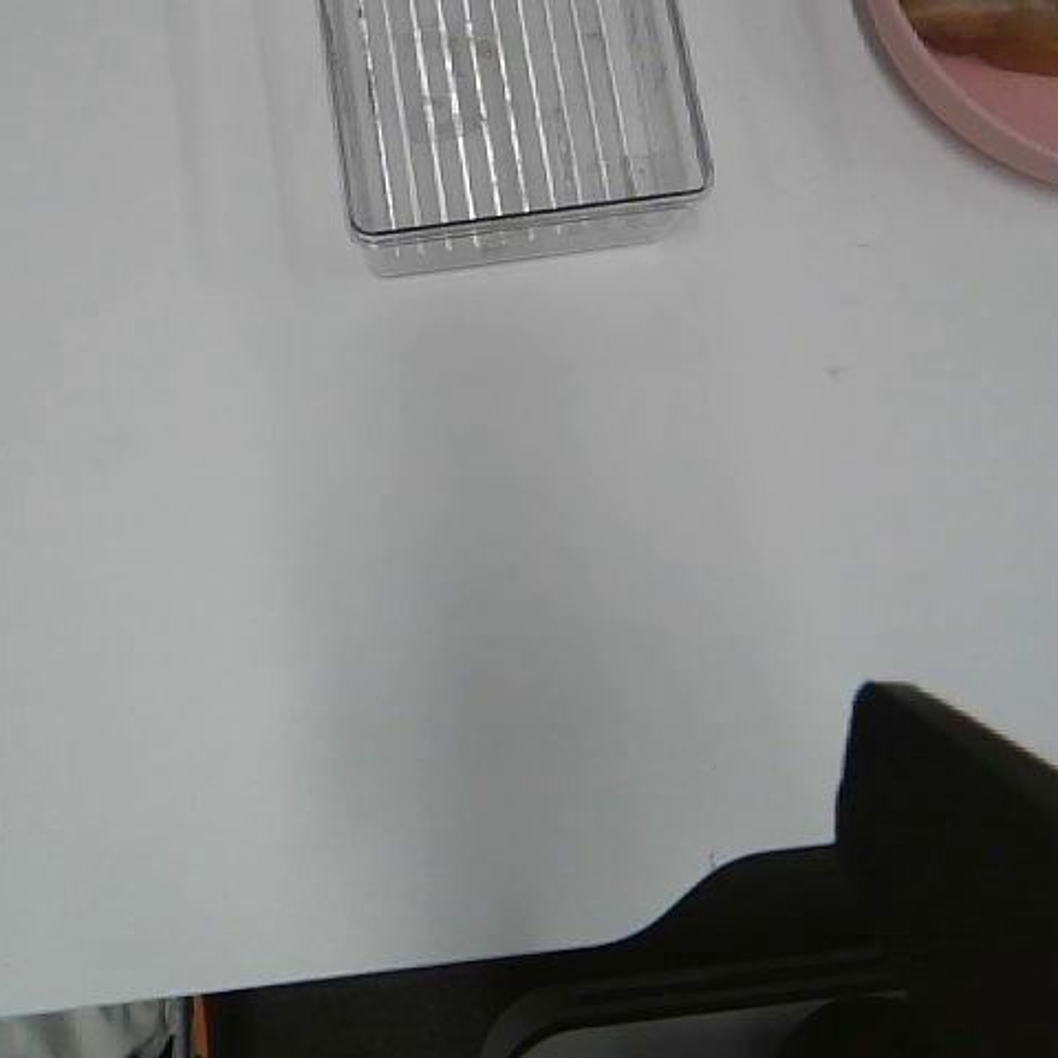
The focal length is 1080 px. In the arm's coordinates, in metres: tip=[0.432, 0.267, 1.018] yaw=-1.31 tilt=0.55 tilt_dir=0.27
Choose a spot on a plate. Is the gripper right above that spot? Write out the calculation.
Plate: pixel (1050, 126)
Spot straight below the gripper: (399, 706)
Error right in the image ≈ 0.260 m
Error up in the image ≈ 0.232 m
Image right, in the arm's axes = (cos(yaw), sin(yaw)) = (cos(-1.31), sin(-1.31)) = (0.258, -0.966)
Image up, in the arm's axes = (-sin(yaw), cos(yaw)) = (0.966, 0.258)
Move = error right × image right + error up × image up = 0.260 × (0.258, -0.966) + 0.232 × (0.966, 0.258) = (0.291, -0.191) m
Goal = tip + move = (0.432, 0.267) + (0.291, -0.191) = (0.723, 0.076) m
Length of the move = √(0.291² + (-0.191)²) = 0.348 m
Lined up (within 0.02 m)? 0.348 ≥ 0.02, so no
